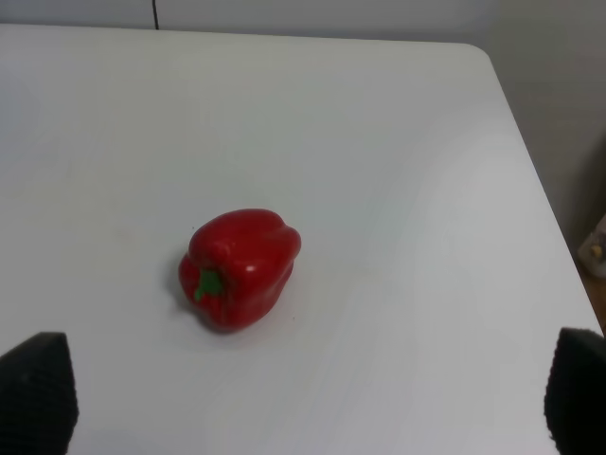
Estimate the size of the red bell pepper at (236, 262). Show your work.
Physical size ≈ 9.0 cm
Edge pixels: (207, 319), (265, 210)
Size in pixels = √((265 − 207)² + (319 − 210)²) = 123 px
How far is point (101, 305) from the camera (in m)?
0.412
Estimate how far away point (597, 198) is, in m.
0.980
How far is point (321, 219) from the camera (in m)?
0.485
